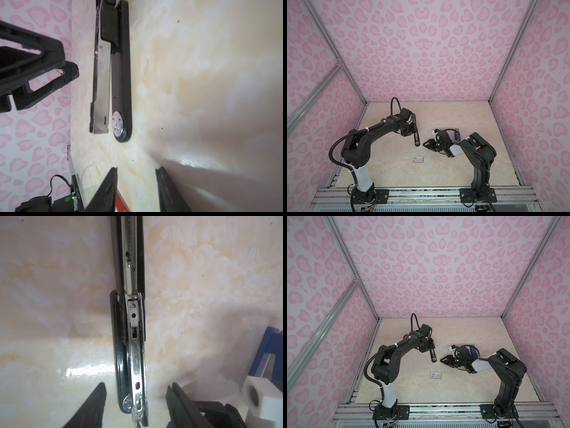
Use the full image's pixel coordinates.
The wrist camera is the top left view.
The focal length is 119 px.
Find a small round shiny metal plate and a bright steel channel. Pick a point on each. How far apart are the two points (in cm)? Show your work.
Small round shiny metal plate: pixel (117, 123), depth ≈ 13.7 cm
Bright steel channel: pixel (102, 82), depth ≈ 15.4 cm
Offset across the image ≈ 5.3 cm
Depth offset = 15.4 - 13.7 = 1.7 cm
Total distance = sqrt(offset across the image^2 + depth offset^2) = sqrt(5.3^2 + 1.7^2) = 5.6 cm
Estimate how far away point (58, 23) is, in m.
0.533
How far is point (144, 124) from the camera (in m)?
0.115
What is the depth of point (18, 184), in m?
0.552
